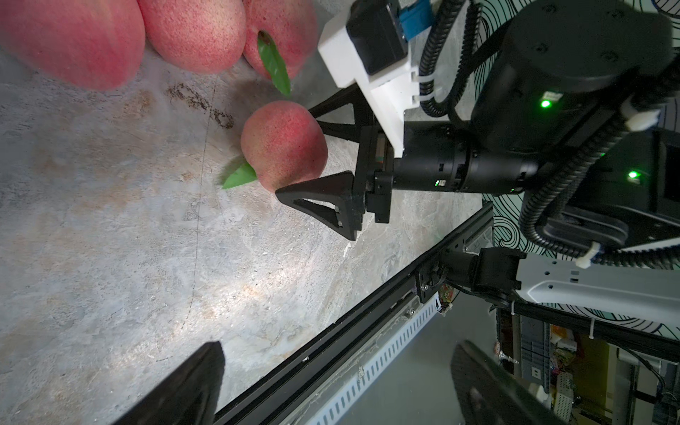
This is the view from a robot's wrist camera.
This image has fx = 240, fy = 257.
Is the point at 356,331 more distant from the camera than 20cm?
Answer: Yes
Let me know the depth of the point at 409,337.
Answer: 45.0cm
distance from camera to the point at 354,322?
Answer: 35.7cm
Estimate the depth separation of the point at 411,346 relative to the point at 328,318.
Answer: 12.9cm
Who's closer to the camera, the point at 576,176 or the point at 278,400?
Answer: The point at 576,176
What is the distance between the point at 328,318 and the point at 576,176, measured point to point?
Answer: 28.5cm
